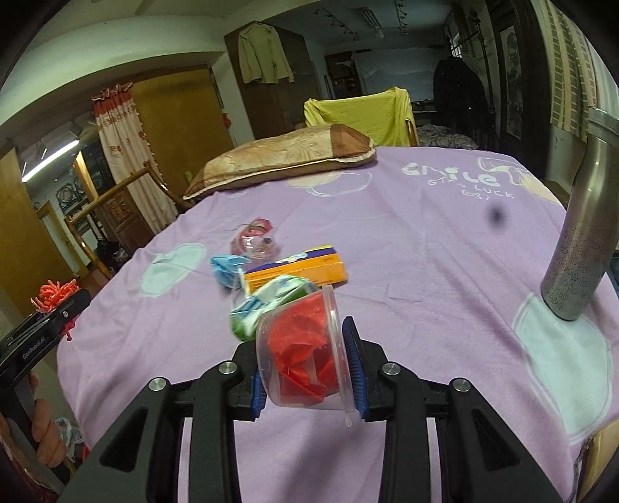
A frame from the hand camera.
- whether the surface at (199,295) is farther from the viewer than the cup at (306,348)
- yes
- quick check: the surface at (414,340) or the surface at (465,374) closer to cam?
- the surface at (465,374)
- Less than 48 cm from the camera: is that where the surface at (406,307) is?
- yes
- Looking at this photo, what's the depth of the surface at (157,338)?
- 25.4 cm
